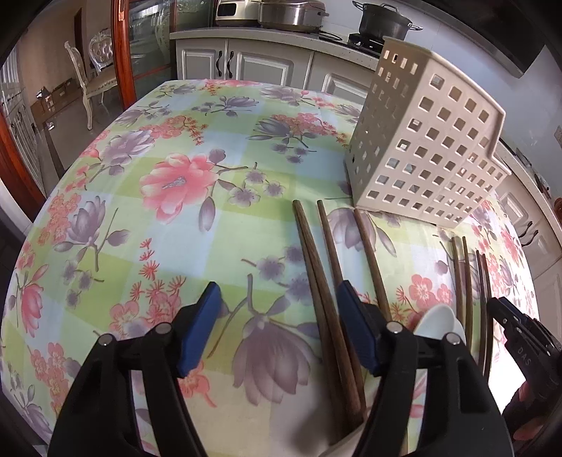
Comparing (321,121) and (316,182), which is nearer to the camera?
(316,182)

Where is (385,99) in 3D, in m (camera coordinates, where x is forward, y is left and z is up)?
(0.129, -0.080, 0.101)

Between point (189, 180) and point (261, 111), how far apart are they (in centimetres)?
16.5

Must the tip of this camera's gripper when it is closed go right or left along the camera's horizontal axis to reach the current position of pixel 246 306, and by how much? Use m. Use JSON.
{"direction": "left", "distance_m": 0.021}

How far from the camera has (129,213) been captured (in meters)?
0.154

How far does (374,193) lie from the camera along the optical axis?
172 millimetres

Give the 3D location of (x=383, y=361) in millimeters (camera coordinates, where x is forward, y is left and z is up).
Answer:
(60, -37, -46)

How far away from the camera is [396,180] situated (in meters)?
0.156

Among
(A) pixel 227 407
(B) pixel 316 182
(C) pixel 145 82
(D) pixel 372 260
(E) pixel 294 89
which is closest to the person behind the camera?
(A) pixel 227 407

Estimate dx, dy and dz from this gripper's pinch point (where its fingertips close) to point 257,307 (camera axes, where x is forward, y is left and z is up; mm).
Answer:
(1, 14, -13)

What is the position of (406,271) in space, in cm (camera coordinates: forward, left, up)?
(16.2, -10.9, -3.5)

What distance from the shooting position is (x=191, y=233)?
0.504 feet

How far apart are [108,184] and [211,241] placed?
139 mm

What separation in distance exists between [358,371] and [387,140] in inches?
6.21

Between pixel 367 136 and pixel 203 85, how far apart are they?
333 mm

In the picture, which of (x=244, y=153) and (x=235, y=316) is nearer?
(x=235, y=316)

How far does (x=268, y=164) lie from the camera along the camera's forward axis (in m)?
0.208

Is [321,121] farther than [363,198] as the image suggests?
Yes

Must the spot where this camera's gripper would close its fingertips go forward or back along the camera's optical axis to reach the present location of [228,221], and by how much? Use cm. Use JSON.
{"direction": "forward", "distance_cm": 3.4}

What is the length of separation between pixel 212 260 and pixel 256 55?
83.7cm

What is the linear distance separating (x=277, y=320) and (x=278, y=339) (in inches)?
0.48

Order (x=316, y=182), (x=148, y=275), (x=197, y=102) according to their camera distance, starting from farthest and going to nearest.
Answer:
(x=197, y=102)
(x=316, y=182)
(x=148, y=275)

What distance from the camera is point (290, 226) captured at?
17.0 cm

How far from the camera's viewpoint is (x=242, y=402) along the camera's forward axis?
0.097m

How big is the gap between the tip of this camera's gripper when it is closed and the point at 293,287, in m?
0.016

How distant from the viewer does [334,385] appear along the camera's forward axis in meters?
0.106

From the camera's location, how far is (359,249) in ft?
0.549
